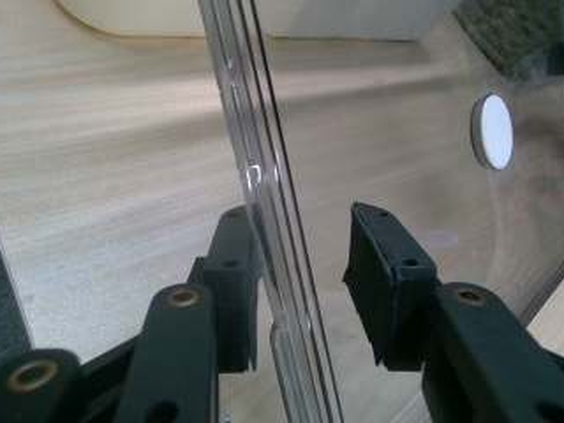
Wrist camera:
**Give me the range from the camera to point (339, 155).**
Close to 7.5 inches.

**the depth at point (136, 270)?**
4.8 inches.

**How far back from the lens is point (27, 231)?**
Looks like 4.4 inches.

